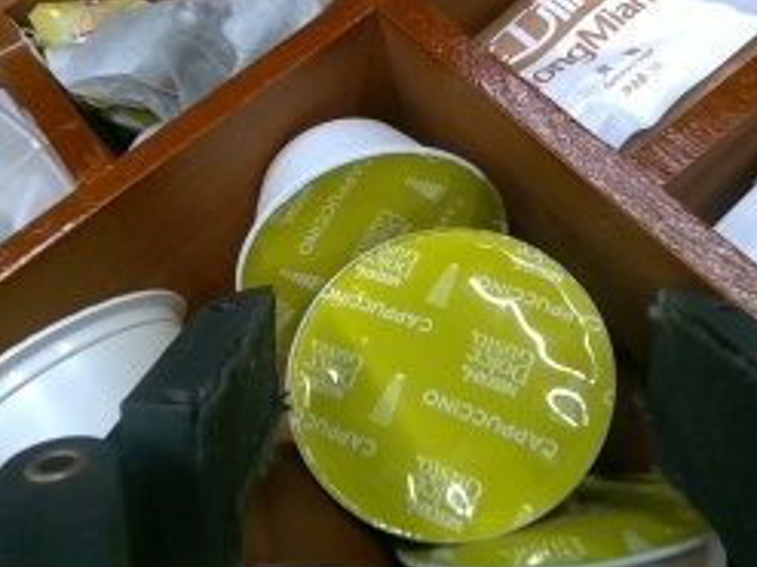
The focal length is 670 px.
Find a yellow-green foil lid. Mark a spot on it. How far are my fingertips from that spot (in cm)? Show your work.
Where the fingertips would meet: at (456, 326), depth ≈ 11.2 cm
Yellow-green foil lid: at (452, 372), depth ≈ 10.3 cm
Ahead = object depth - fingertip depth = 10.3 - 11.2 = -0.9 cm
Right of the fingertips ≈ -0.1 cm
Down from the fingertips ≈ 0.7 cm
Straight-line distance = sqrt(ahead^2 + right^2 + down^2) = sqrt((-0.9)^2 + (-0.1)^2 + 0.7^2) = 1.1 cm
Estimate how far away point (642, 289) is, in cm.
11.0
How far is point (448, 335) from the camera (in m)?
0.104
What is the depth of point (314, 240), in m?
0.118
